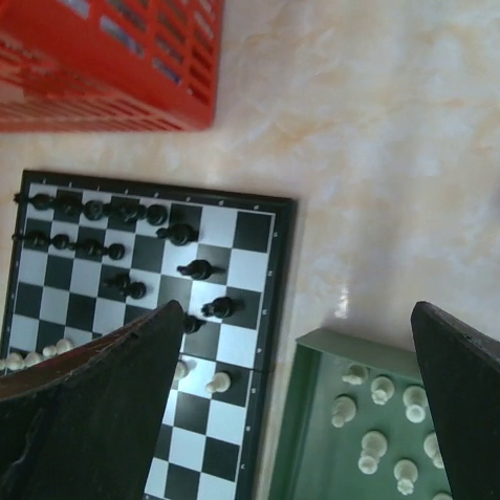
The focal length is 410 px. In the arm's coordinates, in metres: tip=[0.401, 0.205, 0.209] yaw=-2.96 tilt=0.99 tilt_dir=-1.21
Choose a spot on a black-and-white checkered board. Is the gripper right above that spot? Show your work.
Black-and-white checkered board: pixel (60, 299)
Going straight down, the gripper lands at: (362, 301)
Error right in the picture ≈ -0.282 m
Error up in the picture ≈ -0.001 m
Picture right, in the arm's axes = (cos(yaw), sin(yaw)) = (cos(-2.96), sin(-2.96)) = (-0.984, -0.181)
Picture up, in the arm's axes = (-sin(yaw), cos(yaw)) = (0.181, -0.984)
Move = error right × picture right + error up × picture up = -0.282 × (-0.984, -0.181) + (-0.001) × (0.181, -0.984) = (0.277, 0.052) m
Goal = tip + move = (0.401, 0.205) + (0.277, 0.052) = (0.678, 0.257) m
Distance to move = √(0.277² + 0.052²) = 0.282 m
Lined up (within 0.02 m)? 0.282 ≥ 0.02, so no
